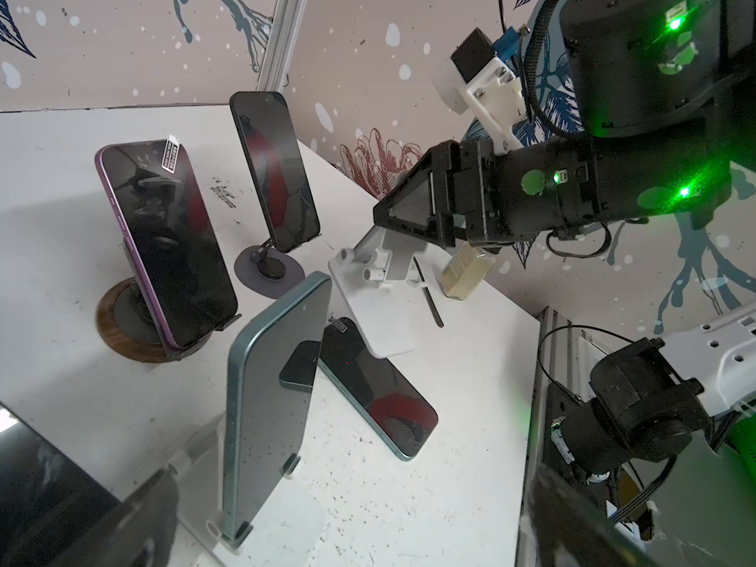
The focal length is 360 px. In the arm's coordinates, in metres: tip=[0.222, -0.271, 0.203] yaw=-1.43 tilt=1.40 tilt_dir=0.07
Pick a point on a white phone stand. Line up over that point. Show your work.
White phone stand: at (273, 543)
Where the gripper would land: below the picture
Offset right in the picture: about 0.024 m
Offset up in the picture: about 0.047 m
Picture right, in the arm's axes = (cos(yaw), sin(yaw)) = (cos(-1.43), sin(-1.43)) = (0.140, -0.990)
Picture up, in the arm's axes = (-sin(yaw), cos(yaw)) = (0.990, 0.140)
Move = offset right * picture right + offset up * picture up = 0.024 * (0.140, -0.990) + 0.047 * (0.990, 0.140) = (0.050, -0.017) m
Target = tip + move = (0.222, -0.271) + (0.050, -0.017) = (0.272, -0.288) m
Distance to move = sqrt(0.050^2 + (-0.017)^2) = 0.053 m
Lined up before moving (within 0.02 m)? 0.053 >= 0.02, so no
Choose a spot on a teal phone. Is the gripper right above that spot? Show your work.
Teal phone: at (273, 404)
Where the gripper would land: below the picture
Offset right in the picture: about -0.012 m
Offset up in the picture: about 0.063 m
Picture right, in the arm's axes = (cos(yaw), sin(yaw)) = (cos(-1.43), sin(-1.43)) = (0.140, -0.990)
Picture up, in the arm's axes = (-sin(yaw), cos(yaw)) = (0.990, 0.140)
Move = offset right * picture right + offset up * picture up = -0.012 * (0.140, -0.990) + 0.063 * (0.990, 0.140) = (0.061, 0.021) m
Target = tip + move = (0.222, -0.271) + (0.061, 0.021) = (0.283, -0.250) m
Distance to move = sqrt(0.061^2 + 0.021^2) = 0.065 m
Lined up (within 0.02 m)? 0.065 >= 0.02, so no
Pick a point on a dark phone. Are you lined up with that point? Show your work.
Dark phone: at (378, 388)
Where the gripper would land: below the picture
Offset right in the picture: about 0.111 m
Offset up in the picture: about 0.186 m
Picture right, in the arm's axes = (cos(yaw), sin(yaw)) = (cos(-1.43), sin(-1.43)) = (0.140, -0.990)
Picture up, in the arm's axes = (-sin(yaw), cos(yaw)) = (0.990, 0.140)
Move = offset right * picture right + offset up * picture up = 0.111 * (0.140, -0.990) + 0.186 * (0.990, 0.140) = (0.200, -0.084) m
Target = tip + move = (0.222, -0.271) + (0.200, -0.084) = (0.422, -0.355) m
Distance to move = sqrt(0.200^2 + (-0.084)^2) = 0.217 m
Lined up (within 0.02 m)? 0.217 >= 0.02, so no
